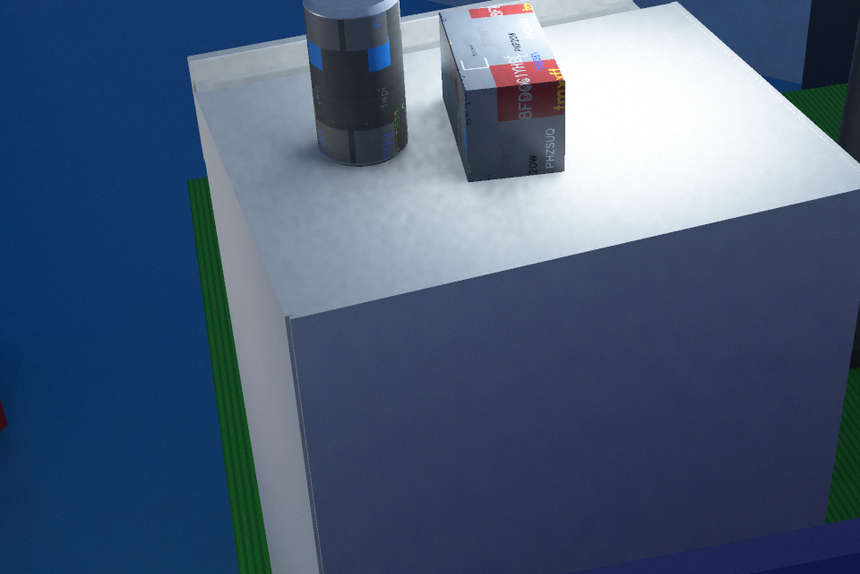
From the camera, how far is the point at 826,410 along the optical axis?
1.09 m

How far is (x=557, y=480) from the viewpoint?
1042mm

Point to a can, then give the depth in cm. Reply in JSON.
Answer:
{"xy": [356, 79], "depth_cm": 98.5}

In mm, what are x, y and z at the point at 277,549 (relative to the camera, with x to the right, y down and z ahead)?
(-141, 242, 1327)

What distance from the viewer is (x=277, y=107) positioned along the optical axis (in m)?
1.11

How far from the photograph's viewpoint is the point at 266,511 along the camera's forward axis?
135.1 centimetres

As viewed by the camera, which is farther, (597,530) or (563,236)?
(597,530)

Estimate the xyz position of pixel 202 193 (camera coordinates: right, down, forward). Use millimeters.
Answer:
(-326, -134, 2058)

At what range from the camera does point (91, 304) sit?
2.97 metres

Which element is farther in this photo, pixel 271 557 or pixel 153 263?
pixel 153 263

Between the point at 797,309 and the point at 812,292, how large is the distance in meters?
0.02

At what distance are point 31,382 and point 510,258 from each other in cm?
203.0

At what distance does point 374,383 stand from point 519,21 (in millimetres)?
295

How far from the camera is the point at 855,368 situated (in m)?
1.68

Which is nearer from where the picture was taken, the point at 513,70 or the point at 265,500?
the point at 513,70

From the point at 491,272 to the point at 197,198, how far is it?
1.20 meters

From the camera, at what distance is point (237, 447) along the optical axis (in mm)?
1615

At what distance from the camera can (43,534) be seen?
2.44 m
